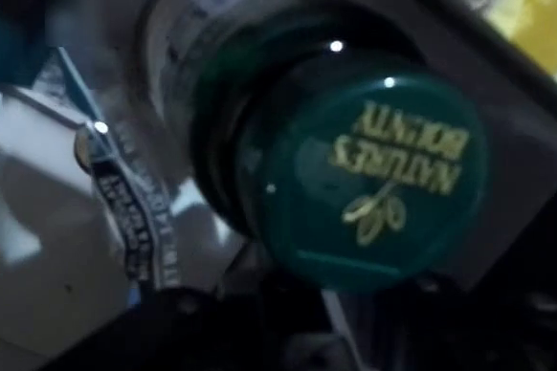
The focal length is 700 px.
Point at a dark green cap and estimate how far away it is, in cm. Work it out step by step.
Location: (380, 229)
Endpoints: (295, 273), (421, 68)
Apparent size = √((421 - 295)² + (273 - 68)²) = 241 px
Actual size ≈ 3.8 cm
Depth = focal length × actual size / apparent size = 700 × 3.8 / 241 = 11.0 cm
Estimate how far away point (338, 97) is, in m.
0.107
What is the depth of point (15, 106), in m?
0.208
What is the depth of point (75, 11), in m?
0.197
